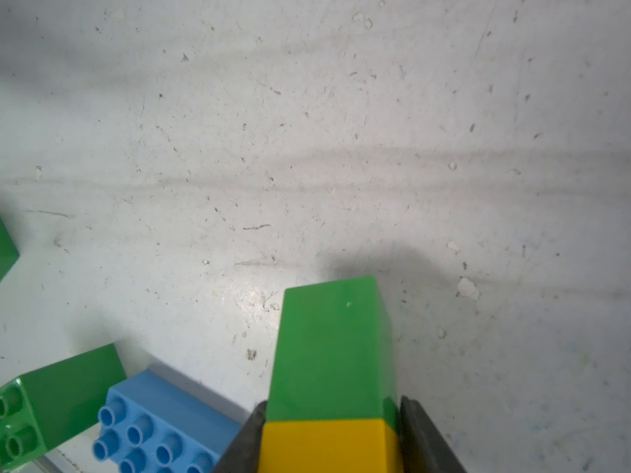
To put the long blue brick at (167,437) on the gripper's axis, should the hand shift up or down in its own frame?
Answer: Down.
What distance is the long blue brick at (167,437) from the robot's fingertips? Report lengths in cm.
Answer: Roughly 7.9 centimeters.
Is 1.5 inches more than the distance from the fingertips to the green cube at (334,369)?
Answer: yes
